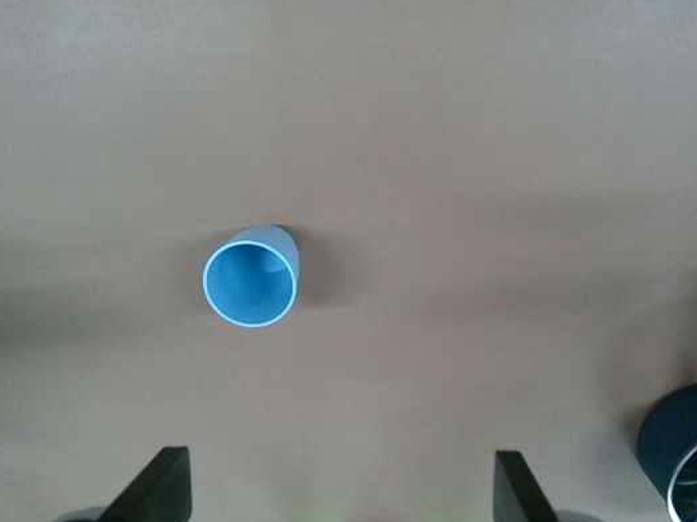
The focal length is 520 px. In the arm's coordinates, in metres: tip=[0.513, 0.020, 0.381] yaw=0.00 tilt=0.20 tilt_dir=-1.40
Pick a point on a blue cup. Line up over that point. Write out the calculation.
Blue cup: at (251, 273)
Where the gripper would land: (353, 217)
Error right in the picture: about -0.104 m
Error up in the picture: about -0.051 m
Picture right, in the arm's axes = (cos(yaw), sin(yaw)) = (cos(0.00), sin(0.00)) = (1.000, 0.000)
Picture up, in the arm's axes = (-sin(yaw), cos(yaw)) = (0.000, 1.000)
Move = error right * picture right + error up * picture up = -0.104 * (1.000, 0.000) + (-0.051) * (0.000, 1.000) = (-0.104, -0.051) m
Target = tip + move = (0.513, 0.020) + (-0.104, -0.051) = (0.409, -0.031) m
Distance to move = sqrt((-0.104)^2 + (-0.051)^2) = 0.116 m
Lined up already (within 0.02 m)? 0.116 >= 0.02, so no
